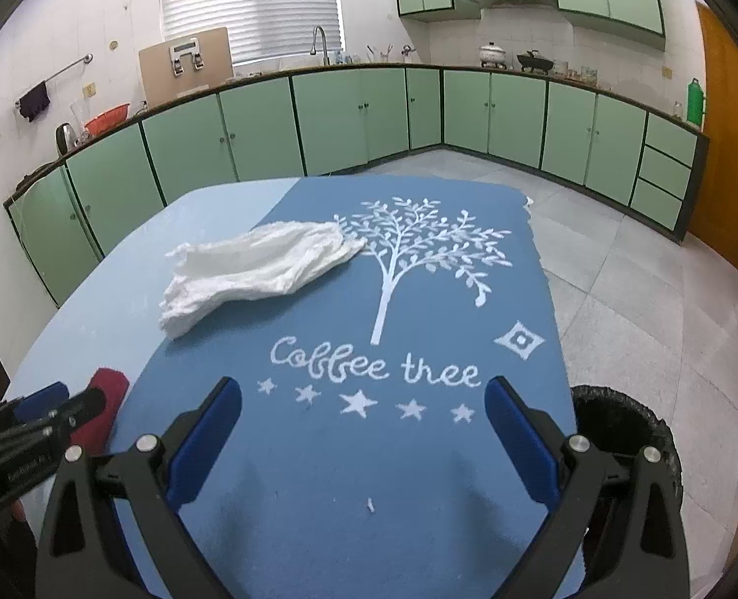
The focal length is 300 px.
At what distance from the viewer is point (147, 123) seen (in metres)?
0.988

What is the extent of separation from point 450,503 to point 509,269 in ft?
0.613

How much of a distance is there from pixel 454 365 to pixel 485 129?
2425 millimetres

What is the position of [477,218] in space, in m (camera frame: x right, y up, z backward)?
(0.117, 0.087, -0.305)

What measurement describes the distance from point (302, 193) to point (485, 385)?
347 mm

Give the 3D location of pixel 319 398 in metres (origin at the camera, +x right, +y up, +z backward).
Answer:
(-0.028, -0.056, -0.163)

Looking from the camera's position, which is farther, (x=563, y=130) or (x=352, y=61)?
(x=352, y=61)

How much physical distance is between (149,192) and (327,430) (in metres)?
1.613

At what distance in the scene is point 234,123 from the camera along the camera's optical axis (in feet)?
4.269

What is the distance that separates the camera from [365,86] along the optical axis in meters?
1.641

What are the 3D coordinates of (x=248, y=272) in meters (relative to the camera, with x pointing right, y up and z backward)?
(-0.097, 0.022, -0.228)

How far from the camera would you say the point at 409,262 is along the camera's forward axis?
25.3 cm

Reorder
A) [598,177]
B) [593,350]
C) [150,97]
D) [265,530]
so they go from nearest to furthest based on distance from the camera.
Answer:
[265,530] < [593,350] < [150,97] < [598,177]

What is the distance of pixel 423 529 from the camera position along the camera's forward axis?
10.4cm

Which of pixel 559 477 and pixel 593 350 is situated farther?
pixel 593 350

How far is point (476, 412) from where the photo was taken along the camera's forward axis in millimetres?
147

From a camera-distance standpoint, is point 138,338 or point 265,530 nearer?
point 265,530

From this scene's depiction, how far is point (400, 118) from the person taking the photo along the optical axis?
1.949 metres

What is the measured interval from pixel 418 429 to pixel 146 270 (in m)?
0.342

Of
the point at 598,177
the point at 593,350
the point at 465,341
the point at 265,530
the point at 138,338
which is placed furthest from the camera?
the point at 598,177

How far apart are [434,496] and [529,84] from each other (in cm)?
233.7

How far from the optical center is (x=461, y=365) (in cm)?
17.1

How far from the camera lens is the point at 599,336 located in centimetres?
76.9
